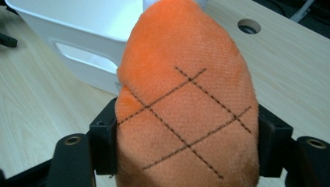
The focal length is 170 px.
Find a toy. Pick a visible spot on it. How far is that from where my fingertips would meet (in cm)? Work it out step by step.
Where the fingertips would meet: at (178, 103), depth ≈ 11.2 cm
Toy: at (187, 101), depth ≈ 6.7 cm
Forward = object depth - fingertip depth = 6.7 - 11.2 = -4.5 cm
Right of the fingertips ≈ 0.0 cm
Down from the fingertips ≈ -0.3 cm
Total distance = sqrt(forward^2 + right^2 + down^2) = sqrt((-4.5)^2 + 0.0^2 + (-0.3)^2) = 4.5 cm
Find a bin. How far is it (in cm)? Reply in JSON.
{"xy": [78, 43], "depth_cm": 17.1}
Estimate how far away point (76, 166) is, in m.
0.053
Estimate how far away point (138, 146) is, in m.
0.068
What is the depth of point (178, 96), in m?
0.067
